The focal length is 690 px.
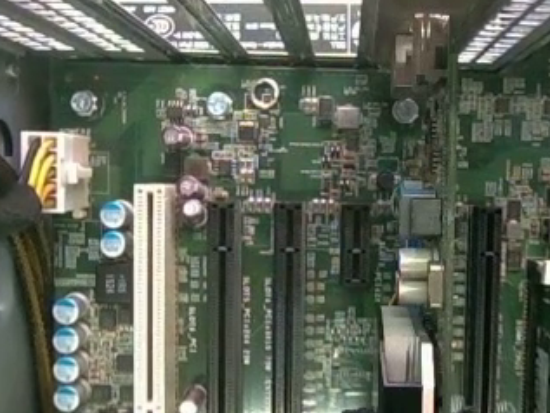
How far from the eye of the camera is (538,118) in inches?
8.22

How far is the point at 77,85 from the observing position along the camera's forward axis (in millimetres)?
224

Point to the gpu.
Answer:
[408, 368]

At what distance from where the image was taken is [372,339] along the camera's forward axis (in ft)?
0.714

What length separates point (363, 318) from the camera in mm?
217

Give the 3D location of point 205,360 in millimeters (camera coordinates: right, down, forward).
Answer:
(-21, 49, 222)

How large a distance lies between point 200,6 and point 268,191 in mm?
78

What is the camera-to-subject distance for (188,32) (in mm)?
183

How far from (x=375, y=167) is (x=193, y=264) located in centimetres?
6.5

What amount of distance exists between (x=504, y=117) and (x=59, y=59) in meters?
0.139

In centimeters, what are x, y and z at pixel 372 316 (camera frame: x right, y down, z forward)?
(3.1, 3.5, 21.7)

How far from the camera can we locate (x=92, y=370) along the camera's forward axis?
0.225 metres

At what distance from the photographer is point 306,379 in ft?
0.721

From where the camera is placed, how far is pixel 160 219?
213 millimetres

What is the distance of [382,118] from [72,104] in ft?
0.318
